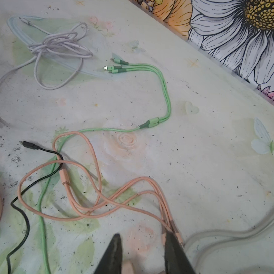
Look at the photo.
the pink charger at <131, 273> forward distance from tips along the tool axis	5.6 cm
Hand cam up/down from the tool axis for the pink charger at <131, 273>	Down
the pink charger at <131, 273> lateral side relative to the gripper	Left
